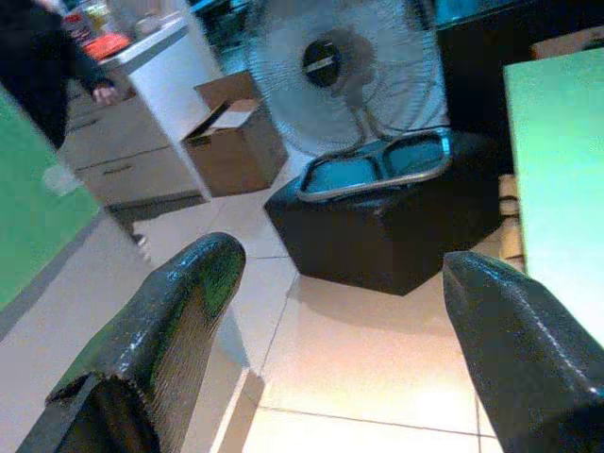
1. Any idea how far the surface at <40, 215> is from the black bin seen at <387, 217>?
64.9 cm
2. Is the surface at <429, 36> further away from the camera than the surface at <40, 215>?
yes
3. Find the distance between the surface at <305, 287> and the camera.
115.3 cm
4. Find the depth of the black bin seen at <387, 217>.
86.5 cm
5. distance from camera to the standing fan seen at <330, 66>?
76.6 cm
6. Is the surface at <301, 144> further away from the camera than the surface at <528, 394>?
yes
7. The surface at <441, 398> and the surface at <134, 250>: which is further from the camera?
the surface at <441, 398>
